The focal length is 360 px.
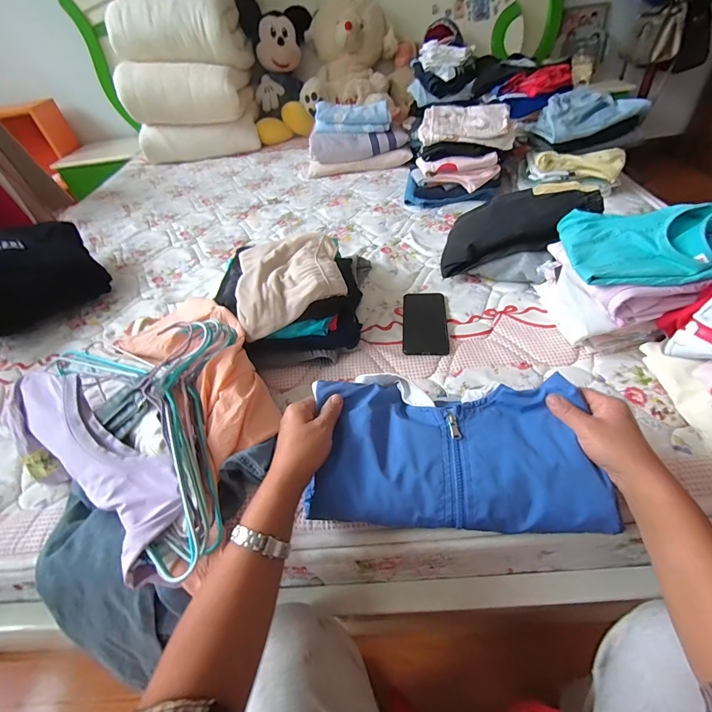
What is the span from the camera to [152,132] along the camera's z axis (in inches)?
53.27

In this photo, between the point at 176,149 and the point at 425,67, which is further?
the point at 176,149

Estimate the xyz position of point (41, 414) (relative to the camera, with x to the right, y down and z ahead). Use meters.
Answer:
(-0.400, 0.074, 0.464)

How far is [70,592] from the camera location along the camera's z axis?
0.412 meters

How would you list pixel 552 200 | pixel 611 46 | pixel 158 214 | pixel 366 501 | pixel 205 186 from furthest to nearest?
pixel 611 46 > pixel 205 186 > pixel 158 214 > pixel 552 200 > pixel 366 501

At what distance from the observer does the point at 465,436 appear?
418 mm

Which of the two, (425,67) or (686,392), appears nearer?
(686,392)

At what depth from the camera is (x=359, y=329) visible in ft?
2.184

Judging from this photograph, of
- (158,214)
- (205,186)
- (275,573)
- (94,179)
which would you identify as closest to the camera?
(275,573)

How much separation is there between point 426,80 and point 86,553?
4.520 feet

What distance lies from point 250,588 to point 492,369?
439mm

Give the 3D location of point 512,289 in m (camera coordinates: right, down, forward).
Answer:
(0.305, -0.130, 0.710)

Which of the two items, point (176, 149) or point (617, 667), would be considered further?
point (176, 149)

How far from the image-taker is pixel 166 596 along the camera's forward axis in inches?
15.83

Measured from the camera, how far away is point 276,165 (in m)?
1.362

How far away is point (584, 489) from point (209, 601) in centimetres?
37.6

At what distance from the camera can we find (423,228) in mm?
916

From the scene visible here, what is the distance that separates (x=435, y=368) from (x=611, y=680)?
0.420m

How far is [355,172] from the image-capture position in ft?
4.048

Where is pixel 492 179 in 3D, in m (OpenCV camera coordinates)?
(0.358, -0.463, 0.955)

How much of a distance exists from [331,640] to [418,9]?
2.295 meters

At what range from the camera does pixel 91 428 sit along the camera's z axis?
447 millimetres

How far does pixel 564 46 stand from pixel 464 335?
2266 mm
